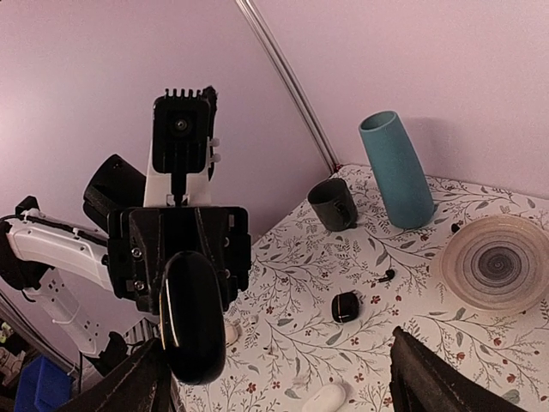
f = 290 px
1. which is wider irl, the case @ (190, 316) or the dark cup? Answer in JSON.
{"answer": "dark cup"}
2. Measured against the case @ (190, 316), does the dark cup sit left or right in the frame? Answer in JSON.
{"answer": "right"}
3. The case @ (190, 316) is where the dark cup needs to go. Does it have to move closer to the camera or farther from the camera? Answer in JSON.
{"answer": "closer"}
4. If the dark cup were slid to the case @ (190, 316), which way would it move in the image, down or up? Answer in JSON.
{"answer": "down"}
